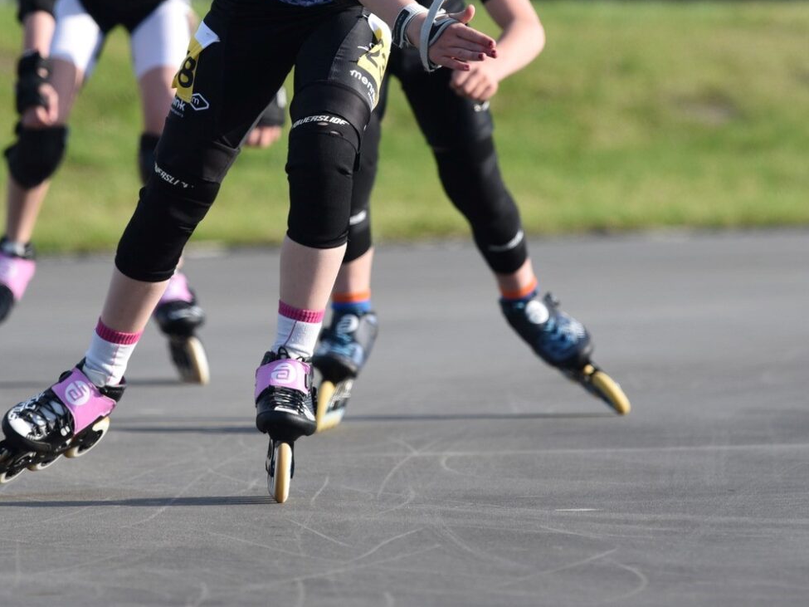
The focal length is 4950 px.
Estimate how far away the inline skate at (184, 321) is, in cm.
1634.4
